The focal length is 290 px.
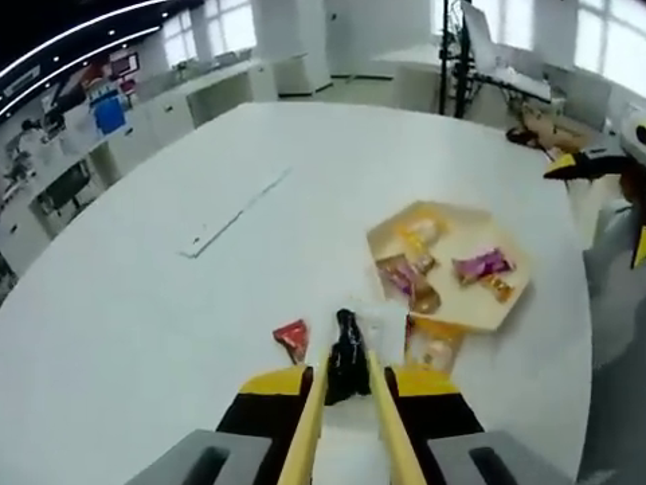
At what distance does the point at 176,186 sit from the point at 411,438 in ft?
2.329

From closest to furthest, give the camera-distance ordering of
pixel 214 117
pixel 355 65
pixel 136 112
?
pixel 136 112
pixel 214 117
pixel 355 65

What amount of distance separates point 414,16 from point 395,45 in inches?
23.31

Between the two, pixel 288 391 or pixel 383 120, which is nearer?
pixel 288 391

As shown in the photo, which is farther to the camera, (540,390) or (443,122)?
(443,122)

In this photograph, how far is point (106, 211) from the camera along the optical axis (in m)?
0.618

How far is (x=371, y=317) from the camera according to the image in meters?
0.150

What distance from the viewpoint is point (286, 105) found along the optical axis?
99.8 centimetres

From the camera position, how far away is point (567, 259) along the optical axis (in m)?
0.311

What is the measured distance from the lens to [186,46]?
4218 millimetres

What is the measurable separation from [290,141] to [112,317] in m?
0.578

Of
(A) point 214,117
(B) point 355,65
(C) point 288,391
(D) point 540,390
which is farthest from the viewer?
(B) point 355,65

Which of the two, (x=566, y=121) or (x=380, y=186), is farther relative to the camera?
(x=566, y=121)

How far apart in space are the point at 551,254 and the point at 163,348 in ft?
1.848

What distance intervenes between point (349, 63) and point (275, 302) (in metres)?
4.918

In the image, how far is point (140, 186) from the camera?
26.81 inches

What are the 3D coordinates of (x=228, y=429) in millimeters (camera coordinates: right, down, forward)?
(-28, 52, 64)

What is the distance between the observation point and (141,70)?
3.780 meters

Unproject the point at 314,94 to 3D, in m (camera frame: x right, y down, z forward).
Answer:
(-0.153, -2.225, 3.876)

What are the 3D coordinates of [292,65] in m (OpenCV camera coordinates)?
(-0.500, -2.603, 3.582)

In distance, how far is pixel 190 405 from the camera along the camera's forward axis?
251 mm

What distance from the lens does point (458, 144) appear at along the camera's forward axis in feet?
1.971

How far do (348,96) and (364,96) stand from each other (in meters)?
0.235
